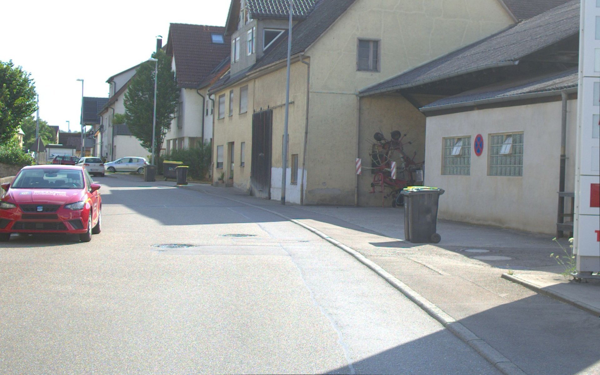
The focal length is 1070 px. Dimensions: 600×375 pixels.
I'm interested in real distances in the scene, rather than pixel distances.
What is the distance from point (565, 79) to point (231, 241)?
10075 mm

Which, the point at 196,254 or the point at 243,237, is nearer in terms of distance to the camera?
the point at 196,254

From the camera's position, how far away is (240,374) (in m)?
7.71

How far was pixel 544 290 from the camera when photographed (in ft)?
41.2

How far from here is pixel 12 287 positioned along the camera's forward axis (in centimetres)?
1302

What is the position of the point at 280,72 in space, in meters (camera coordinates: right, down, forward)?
(-0.78, -4.81, 46.71)

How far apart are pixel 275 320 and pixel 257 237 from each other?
12.0 metres

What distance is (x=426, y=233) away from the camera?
2090cm

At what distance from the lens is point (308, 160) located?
41.4 meters

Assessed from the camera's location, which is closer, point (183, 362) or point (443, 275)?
point (183, 362)

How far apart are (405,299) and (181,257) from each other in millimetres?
5971

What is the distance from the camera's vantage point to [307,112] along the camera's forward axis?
4186 centimetres

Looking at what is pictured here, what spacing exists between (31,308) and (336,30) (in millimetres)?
30099

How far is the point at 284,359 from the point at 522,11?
117 feet

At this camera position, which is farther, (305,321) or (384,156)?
(384,156)

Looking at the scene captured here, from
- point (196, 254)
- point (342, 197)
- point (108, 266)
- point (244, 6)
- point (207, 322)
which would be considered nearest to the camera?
point (207, 322)

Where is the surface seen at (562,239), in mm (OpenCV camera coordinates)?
(5518, 1153, 22373)

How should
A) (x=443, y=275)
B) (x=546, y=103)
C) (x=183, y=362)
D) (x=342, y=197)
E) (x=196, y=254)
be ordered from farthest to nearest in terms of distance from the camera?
(x=342, y=197) > (x=546, y=103) > (x=196, y=254) > (x=443, y=275) > (x=183, y=362)

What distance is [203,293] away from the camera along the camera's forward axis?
12.6 meters

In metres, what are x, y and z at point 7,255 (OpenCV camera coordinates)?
(-4.74, 1.16, 17.47)

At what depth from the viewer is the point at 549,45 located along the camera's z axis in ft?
92.9

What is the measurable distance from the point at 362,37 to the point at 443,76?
299 inches

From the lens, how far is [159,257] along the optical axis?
1707 cm
